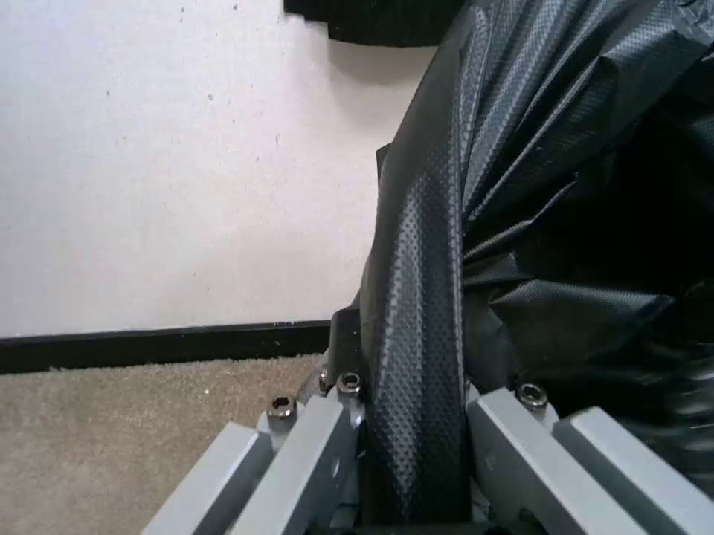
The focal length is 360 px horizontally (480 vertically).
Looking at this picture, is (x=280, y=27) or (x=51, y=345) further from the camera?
(x=51, y=345)

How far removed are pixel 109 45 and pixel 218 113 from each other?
4.52 inches

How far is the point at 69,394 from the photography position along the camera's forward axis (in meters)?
0.536

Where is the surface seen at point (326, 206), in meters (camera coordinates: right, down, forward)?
(-0.041, -0.069, 0.515)

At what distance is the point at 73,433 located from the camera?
19.75 inches

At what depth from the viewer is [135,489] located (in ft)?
1.532

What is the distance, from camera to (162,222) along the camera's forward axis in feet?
1.592

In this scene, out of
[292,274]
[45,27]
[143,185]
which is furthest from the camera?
[292,274]

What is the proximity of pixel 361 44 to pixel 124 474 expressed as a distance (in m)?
0.507

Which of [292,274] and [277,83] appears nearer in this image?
[277,83]

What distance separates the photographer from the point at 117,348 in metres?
0.561

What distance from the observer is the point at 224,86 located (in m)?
0.417

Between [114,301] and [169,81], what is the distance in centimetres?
27.3

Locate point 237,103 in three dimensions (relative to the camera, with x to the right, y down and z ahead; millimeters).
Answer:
(-140, -149, 428)

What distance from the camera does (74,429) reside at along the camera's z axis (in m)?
0.506

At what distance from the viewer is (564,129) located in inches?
5.35

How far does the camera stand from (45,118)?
400mm

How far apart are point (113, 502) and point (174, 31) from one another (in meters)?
0.432

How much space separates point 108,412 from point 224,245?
251 millimetres

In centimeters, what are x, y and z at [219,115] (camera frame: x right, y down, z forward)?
(-16.3, -13.9, 43.2)

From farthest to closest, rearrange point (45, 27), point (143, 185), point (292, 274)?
point (292, 274), point (143, 185), point (45, 27)

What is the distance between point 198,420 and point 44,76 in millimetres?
368

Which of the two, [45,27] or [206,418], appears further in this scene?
[206,418]
